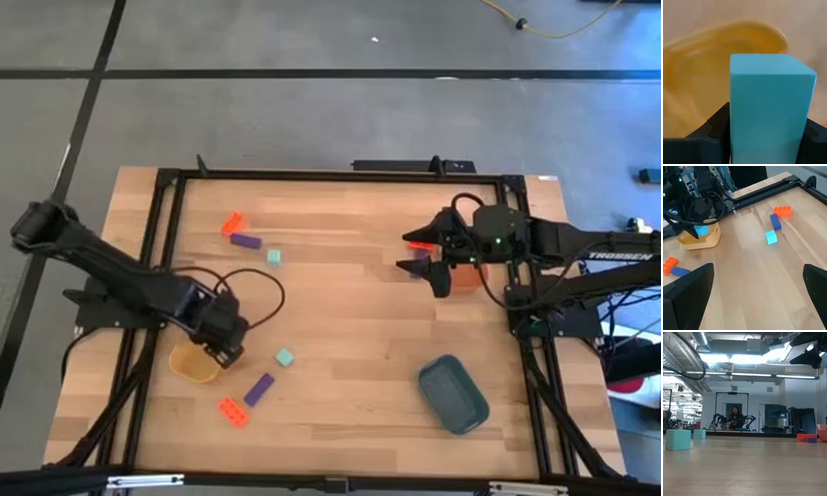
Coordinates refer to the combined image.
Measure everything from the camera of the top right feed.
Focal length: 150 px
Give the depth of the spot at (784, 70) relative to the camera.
Around 61 mm.
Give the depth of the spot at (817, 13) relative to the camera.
Around 138 mm.
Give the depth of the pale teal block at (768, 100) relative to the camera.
Around 61 mm.
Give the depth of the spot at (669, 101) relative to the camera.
Around 153 mm.
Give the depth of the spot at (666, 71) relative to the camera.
Around 144 mm.
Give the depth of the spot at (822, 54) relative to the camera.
Around 155 mm.
